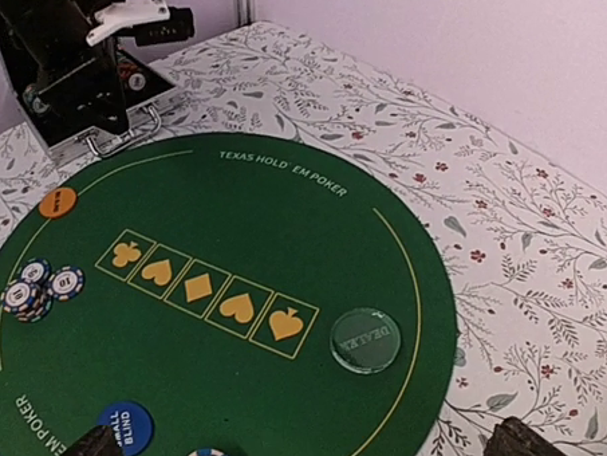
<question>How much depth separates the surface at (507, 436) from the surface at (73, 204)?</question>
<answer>I'd say 398 millimetres.</answer>
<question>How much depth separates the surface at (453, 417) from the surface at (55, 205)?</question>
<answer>I'd say 144 millimetres.</answer>
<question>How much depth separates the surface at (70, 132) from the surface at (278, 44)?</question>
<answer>I'd say 228 millimetres.</answer>
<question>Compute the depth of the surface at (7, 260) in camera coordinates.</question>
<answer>That's 429 millimetres.</answer>
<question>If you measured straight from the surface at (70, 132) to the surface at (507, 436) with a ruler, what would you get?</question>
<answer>I get 599 millimetres.</answer>
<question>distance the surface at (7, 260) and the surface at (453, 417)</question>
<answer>My estimate is 471 millimetres.</answer>
